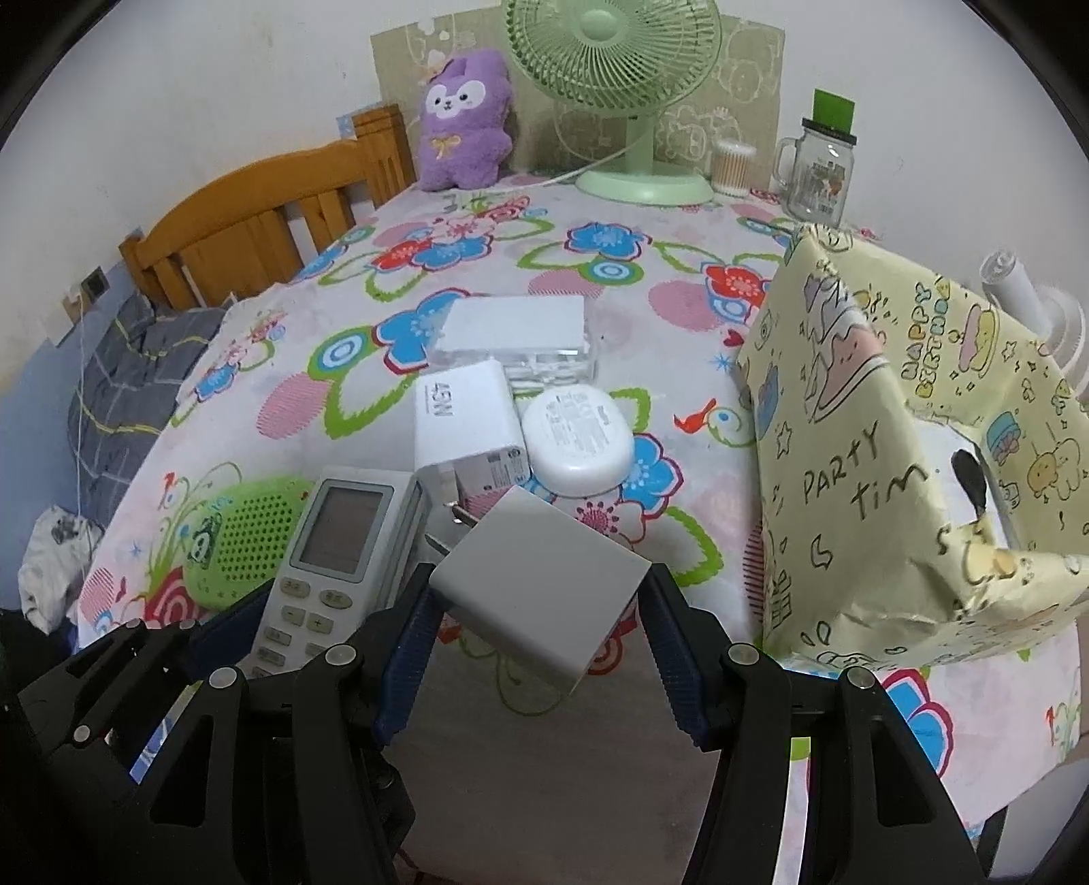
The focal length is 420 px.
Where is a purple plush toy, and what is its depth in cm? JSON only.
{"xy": [463, 123], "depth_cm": 40.0}
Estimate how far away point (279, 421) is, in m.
0.22
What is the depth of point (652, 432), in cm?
19.7
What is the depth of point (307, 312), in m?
0.30
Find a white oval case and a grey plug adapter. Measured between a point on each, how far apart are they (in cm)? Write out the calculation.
White oval case: at (579, 436), depth ≈ 17.2 cm
Grey plug adapter: at (542, 586), depth ≈ 10.1 cm
Gap in the image plane ≈ 4.5 cm
Depth gap = 17.2 - 10.1 = 7.1 cm
Straight-line distance = √(gap in the image plane² + depth gap²) = √(4.5² + 7.1²) = 8.4 cm
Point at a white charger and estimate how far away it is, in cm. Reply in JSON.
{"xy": [470, 426], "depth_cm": 17.1}
